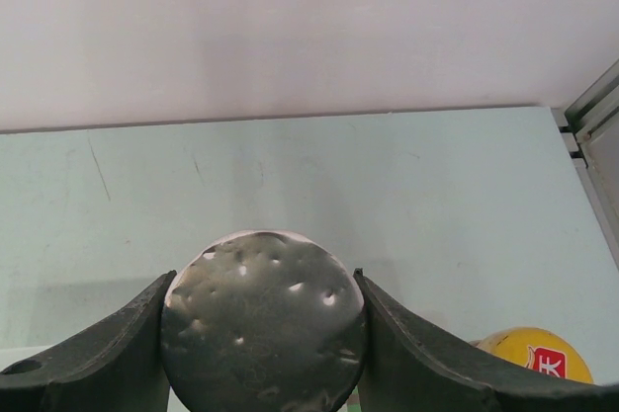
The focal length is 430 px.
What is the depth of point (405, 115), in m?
0.400
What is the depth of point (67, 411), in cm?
6.2
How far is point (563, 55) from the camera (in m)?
0.362
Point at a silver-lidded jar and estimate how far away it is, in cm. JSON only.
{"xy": [262, 338], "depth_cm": 11.1}
